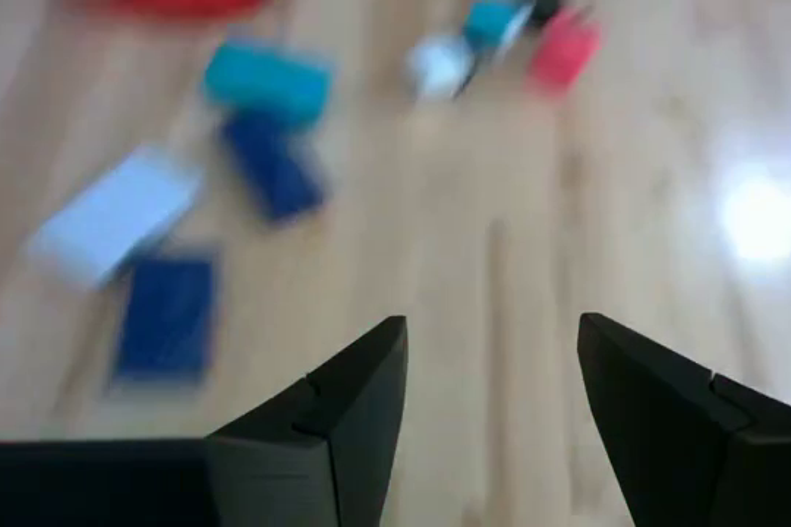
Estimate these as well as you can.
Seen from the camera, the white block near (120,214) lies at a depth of 22 cm.
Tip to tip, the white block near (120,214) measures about 7 cm.
